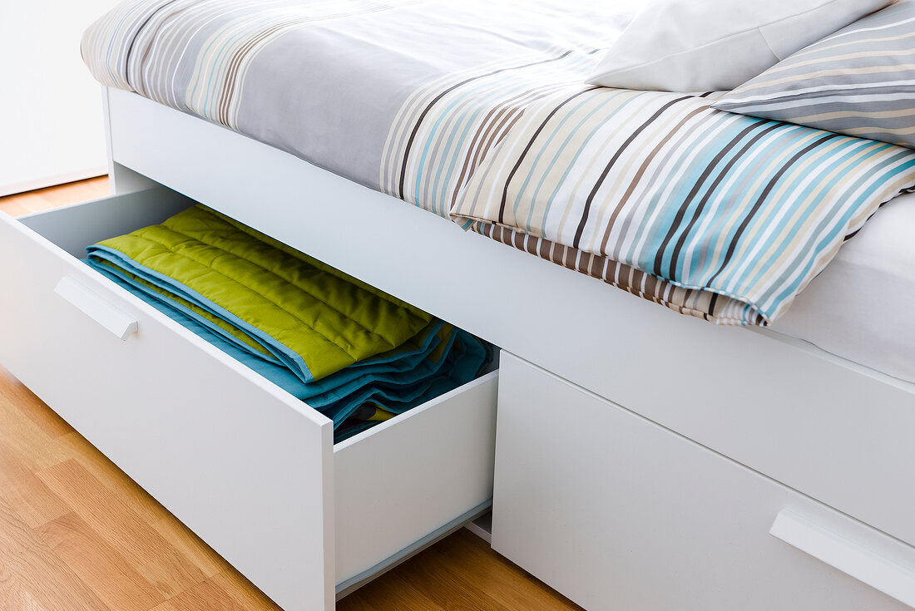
Question: How long would the folded teal blanket near [273, 340] be if I held it up to a ruler?
Answer: Approx. 0.7 meters

